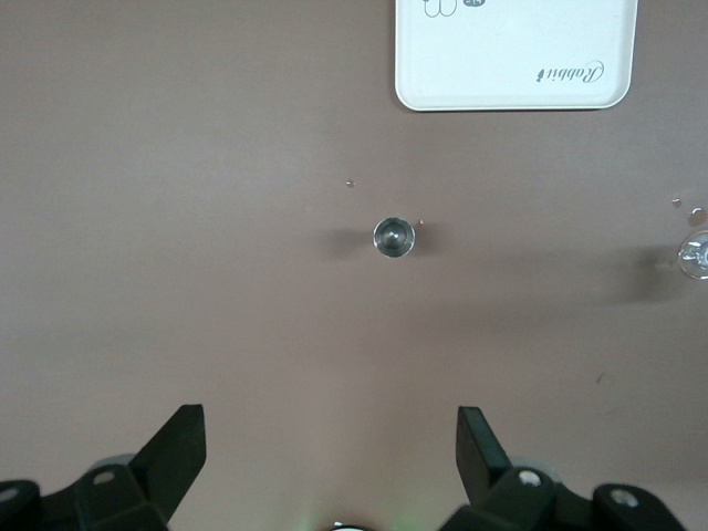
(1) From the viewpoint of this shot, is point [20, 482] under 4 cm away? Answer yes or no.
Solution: No.
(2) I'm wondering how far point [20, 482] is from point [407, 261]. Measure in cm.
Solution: 54.5 cm or so.
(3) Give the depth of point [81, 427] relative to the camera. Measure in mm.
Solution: I'd estimate 685 mm.
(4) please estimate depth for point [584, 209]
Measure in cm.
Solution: It's about 59.9 cm away.
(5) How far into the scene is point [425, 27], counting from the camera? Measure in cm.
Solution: Approximately 56.6 cm.
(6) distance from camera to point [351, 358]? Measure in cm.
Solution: It's 64.9 cm away.
